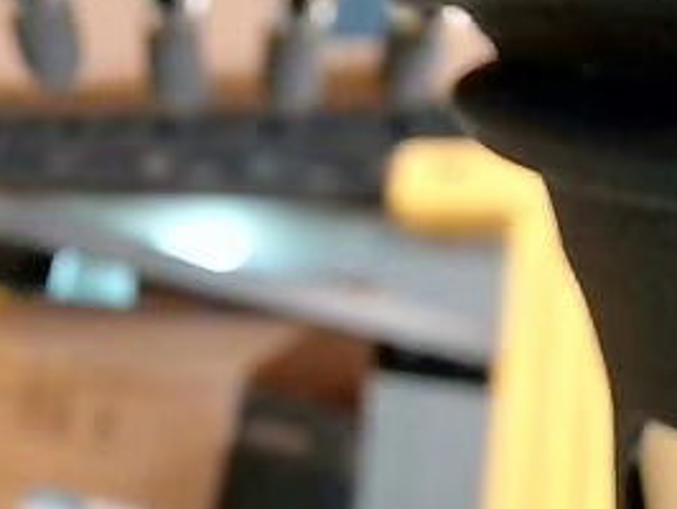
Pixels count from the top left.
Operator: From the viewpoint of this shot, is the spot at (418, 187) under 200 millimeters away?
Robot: no
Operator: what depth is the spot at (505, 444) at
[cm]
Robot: 26.7 centimeters
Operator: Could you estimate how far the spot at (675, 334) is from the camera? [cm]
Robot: 9.2 centimeters
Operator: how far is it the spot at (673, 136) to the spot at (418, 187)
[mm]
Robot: 230 millimeters
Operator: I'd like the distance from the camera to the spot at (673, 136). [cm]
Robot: 6.6 centimeters
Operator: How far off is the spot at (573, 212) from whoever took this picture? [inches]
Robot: 3.5 inches
